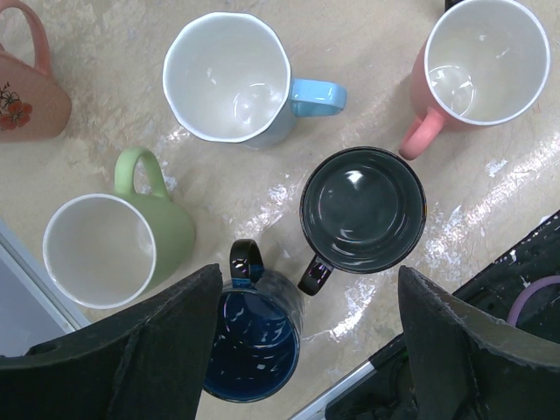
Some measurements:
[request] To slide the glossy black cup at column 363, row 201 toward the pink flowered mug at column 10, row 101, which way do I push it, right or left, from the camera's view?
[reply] left
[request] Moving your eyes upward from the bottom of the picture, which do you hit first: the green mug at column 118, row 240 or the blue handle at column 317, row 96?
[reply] the green mug
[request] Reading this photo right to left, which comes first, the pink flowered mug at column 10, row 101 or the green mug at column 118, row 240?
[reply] the green mug
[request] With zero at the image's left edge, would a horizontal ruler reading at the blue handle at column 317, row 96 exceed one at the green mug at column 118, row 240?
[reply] yes
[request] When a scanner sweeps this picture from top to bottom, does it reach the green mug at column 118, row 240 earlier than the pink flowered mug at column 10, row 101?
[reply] no
